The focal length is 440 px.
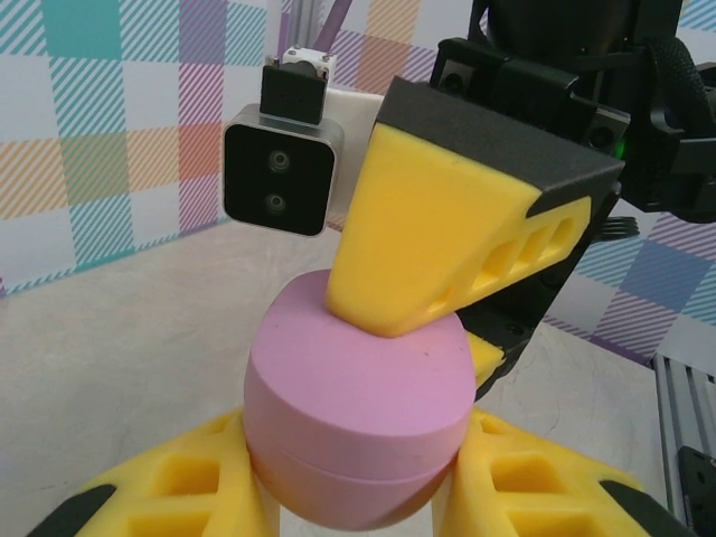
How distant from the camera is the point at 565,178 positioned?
80 millimetres

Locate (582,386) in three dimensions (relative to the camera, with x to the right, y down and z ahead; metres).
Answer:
(0.300, 0.151, 0.566)

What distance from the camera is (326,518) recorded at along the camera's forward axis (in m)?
0.066

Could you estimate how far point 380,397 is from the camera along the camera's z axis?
0.203 ft

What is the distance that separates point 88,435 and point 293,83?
1.193 feet

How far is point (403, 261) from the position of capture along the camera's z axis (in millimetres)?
77

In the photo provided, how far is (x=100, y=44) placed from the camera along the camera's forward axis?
1.688ft

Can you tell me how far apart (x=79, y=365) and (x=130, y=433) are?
0.106 metres

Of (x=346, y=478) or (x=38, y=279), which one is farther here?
(x=38, y=279)

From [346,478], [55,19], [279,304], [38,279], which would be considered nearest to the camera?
[346,478]

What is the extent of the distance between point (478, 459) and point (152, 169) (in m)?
0.682

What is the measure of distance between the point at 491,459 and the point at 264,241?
0.704m

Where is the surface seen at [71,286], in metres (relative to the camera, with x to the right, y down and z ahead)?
(-0.347, 0.021, 0.538)

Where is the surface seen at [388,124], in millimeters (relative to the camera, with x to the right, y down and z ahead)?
(7, -28, 83)

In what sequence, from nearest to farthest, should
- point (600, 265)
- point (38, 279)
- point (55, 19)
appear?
point (55, 19), point (38, 279), point (600, 265)

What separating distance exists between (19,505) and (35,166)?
369 millimetres

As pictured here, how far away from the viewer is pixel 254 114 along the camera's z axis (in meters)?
0.159

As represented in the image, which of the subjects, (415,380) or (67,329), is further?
(67,329)

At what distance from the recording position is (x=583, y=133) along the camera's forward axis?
12.3 cm

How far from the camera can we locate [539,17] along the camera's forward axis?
16.3 cm

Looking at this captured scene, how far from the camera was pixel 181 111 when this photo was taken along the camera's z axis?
650 mm

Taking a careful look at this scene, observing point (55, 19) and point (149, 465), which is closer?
point (149, 465)

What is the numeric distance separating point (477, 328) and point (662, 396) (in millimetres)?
602
